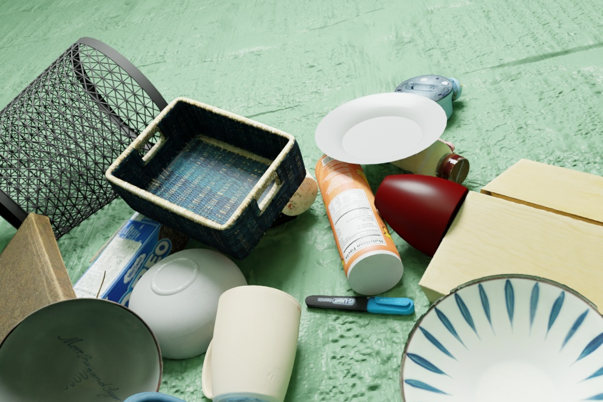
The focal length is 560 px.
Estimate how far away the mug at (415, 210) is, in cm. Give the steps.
Edge pixels: (380, 183), (451, 223)
Real size across the view ≈ 9.4 cm
Size in pixels = √((451 − 380)² + (223 − 183)²) = 81 px
Distance = focal length × real size ÷ size in pixels = 560 × 9.4 ÷ 81 = 65.0 cm
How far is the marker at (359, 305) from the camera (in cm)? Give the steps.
Edge pixels: (305, 303), (414, 306)
Real size across the view ≈ 11.7 cm
Size in pixels = √((414 − 305)² + (306 − 303)²) = 109 px
Distance = focal length × real size ÷ size in pixels = 560 × 11.7 ÷ 109 = 60.1 cm
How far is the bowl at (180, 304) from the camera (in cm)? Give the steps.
Edge pixels: (226, 256), (163, 357)
Real size across the view ≈ 13.4 cm
Size in pixels = √((226 − 163)² + (357 − 256)²) = 119 px
Distance = focal length × real size ÷ size in pixels = 560 × 13.4 ÷ 119 = 63.1 cm
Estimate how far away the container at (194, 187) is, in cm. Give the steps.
Edge pixels: (133, 141), (283, 212)
Real size across the view ≈ 19.6 cm
Size in pixels = √((283 − 133)² + (212 − 141)²) = 166 px
Distance = focal length × real size ÷ size in pixels = 560 × 19.6 ÷ 166 = 66.1 cm
